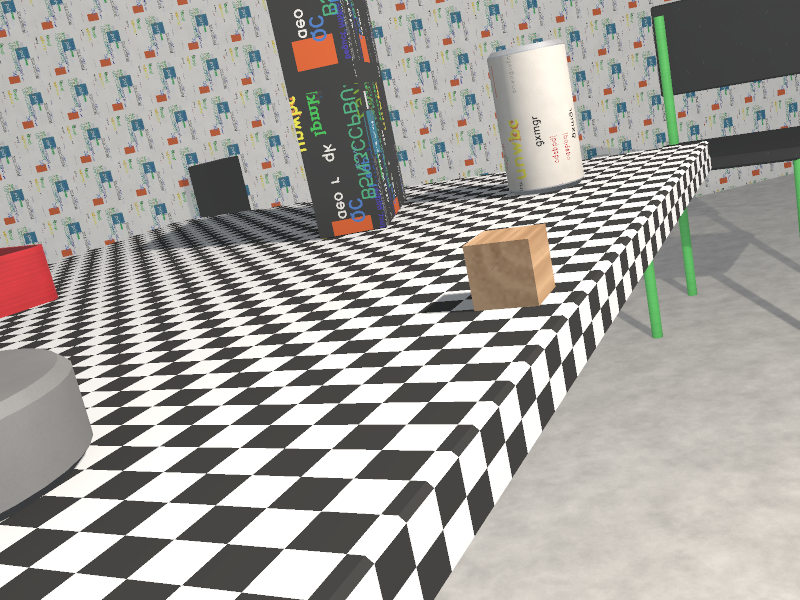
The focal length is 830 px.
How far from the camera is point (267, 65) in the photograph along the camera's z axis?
3.500m

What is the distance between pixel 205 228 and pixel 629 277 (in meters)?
0.635

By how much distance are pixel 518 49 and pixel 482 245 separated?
1.170ft

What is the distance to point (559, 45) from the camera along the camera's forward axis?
2.236 feet

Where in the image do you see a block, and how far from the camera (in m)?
[509,267], 0.370 m

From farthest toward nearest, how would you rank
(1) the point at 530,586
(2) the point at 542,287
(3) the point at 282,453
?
(1) the point at 530,586 > (2) the point at 542,287 > (3) the point at 282,453

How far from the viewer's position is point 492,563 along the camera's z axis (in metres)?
1.336

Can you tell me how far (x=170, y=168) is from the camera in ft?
11.468

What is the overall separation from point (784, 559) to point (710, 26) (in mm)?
1579

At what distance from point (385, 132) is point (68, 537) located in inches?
23.28

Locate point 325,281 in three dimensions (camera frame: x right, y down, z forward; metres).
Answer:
(-0.047, -0.012, 0.523)

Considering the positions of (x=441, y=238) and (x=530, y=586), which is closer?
(x=441, y=238)

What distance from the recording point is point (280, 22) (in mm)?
658

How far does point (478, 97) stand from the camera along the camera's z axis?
146.35 inches

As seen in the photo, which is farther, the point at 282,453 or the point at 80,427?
the point at 80,427

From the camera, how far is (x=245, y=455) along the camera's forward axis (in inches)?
10.61

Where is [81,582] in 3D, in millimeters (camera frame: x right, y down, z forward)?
(-81, 72, 209)

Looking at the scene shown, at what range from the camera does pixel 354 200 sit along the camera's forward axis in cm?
68.9
